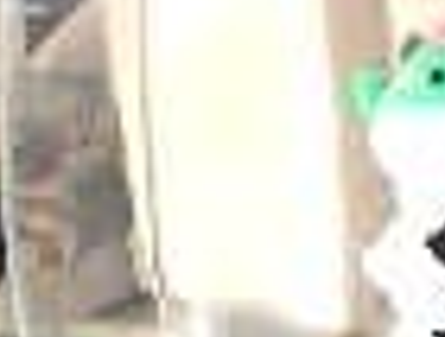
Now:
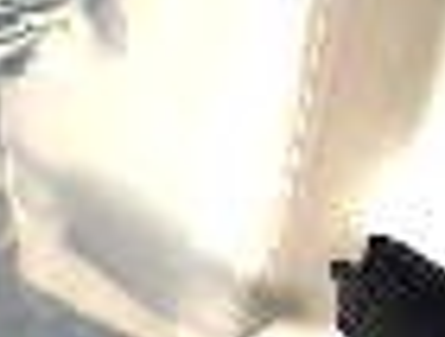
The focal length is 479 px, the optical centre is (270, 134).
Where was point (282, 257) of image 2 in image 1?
[351, 314]
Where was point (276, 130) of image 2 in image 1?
[334, 249]
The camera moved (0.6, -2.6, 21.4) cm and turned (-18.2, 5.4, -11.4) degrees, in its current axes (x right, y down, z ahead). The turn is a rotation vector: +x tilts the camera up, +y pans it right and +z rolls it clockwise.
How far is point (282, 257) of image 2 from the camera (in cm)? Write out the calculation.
In image 1: (351, 314)
Lens distortion: too large to triangulate
Estimated depth ~ 21.9 cm
